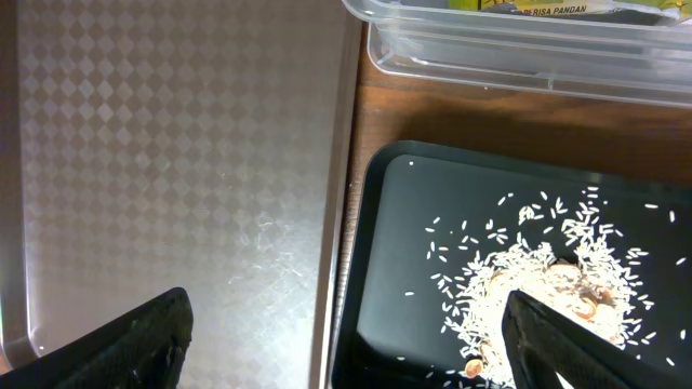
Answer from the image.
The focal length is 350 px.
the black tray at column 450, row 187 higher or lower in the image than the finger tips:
higher
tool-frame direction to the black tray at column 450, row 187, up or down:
down
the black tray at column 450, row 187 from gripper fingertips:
168 mm
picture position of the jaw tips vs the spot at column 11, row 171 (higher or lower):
lower
